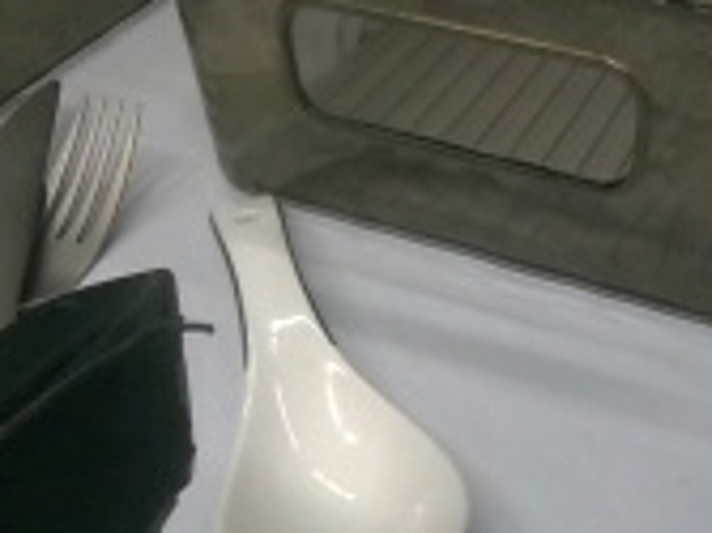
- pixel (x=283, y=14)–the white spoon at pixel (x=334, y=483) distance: 102mm
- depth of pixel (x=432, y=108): 276mm
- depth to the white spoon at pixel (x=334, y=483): 174mm
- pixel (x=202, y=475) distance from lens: 193mm
